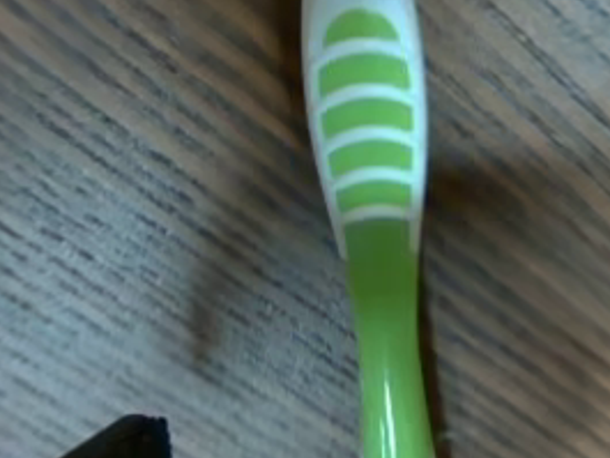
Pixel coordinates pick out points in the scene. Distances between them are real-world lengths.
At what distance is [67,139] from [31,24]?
0.014 m

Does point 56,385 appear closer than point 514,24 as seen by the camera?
No

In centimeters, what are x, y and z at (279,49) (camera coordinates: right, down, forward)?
(-0.3, -2.2, 9.1)

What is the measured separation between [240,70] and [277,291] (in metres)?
0.031

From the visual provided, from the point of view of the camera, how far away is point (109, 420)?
0.116 meters

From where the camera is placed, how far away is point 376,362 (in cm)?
9.8

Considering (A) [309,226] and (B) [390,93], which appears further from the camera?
(A) [309,226]

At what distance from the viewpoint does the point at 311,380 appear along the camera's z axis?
4.33 inches

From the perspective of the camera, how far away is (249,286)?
0.105 metres

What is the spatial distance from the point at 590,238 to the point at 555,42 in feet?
0.089

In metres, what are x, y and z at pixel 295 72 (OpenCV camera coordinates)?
(-0.001, -0.019, 0.092)

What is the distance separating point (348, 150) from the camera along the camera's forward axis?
83mm

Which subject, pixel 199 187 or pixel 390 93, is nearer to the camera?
pixel 390 93

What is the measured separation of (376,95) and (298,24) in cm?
1.6

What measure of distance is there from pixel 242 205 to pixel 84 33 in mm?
28

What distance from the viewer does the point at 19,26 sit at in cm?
9.3

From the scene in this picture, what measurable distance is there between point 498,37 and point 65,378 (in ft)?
0.254

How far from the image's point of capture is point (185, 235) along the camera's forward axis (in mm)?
102

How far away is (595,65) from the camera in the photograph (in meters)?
0.087

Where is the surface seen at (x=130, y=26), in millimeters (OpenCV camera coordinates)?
(-20, -24, 91)

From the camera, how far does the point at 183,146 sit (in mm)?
97
